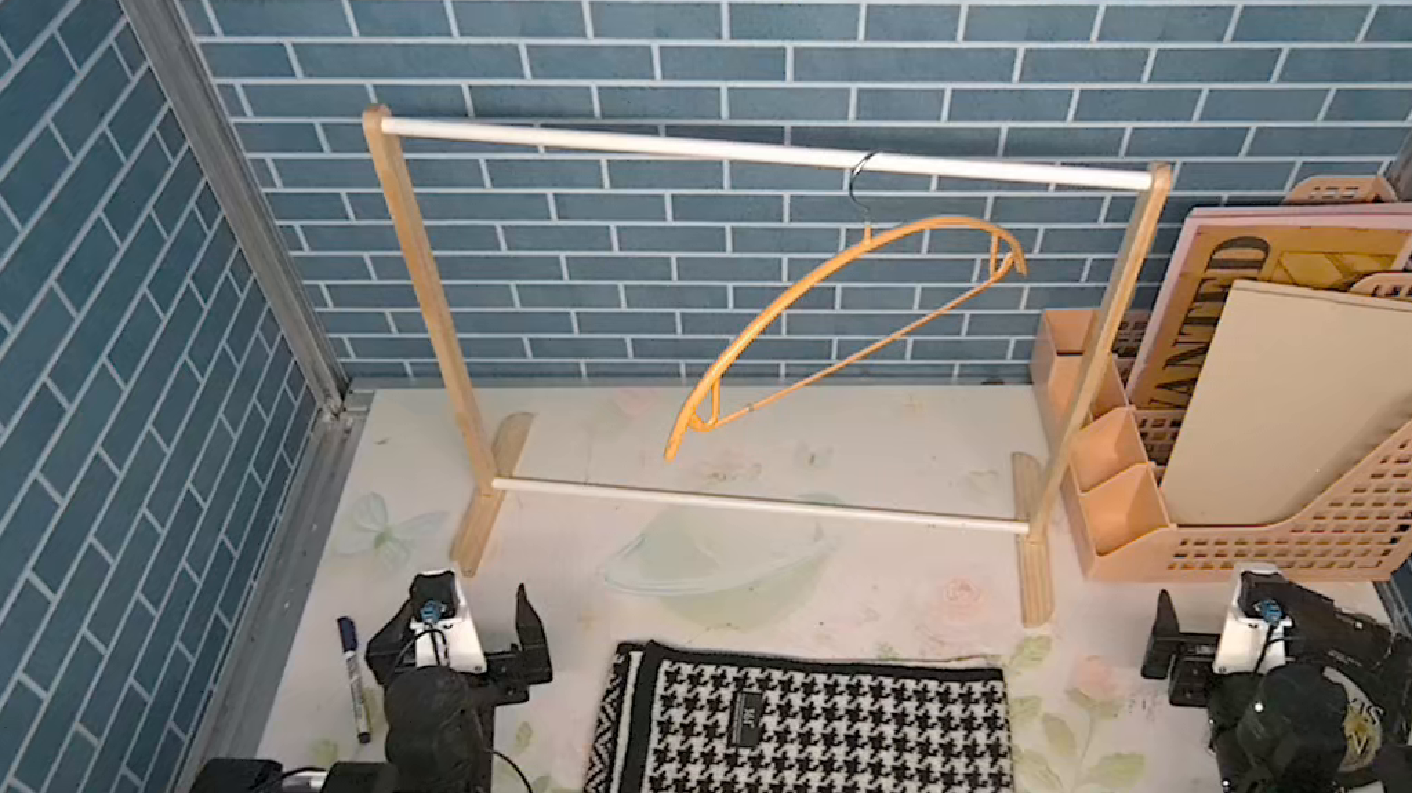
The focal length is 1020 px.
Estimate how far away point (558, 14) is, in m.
0.920
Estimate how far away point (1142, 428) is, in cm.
110.2
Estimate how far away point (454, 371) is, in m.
0.970
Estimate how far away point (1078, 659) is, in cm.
100.3
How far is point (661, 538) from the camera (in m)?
1.082
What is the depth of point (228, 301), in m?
1.059
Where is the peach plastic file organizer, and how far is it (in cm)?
(1309, 410), 95.6 cm
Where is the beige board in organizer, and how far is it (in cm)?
(1307, 374), 93.8 cm
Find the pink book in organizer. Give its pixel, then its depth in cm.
(1218, 248), 97.2 cm
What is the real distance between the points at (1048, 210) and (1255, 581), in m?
0.482
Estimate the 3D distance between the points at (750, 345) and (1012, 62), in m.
0.415
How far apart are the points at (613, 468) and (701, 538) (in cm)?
14.1
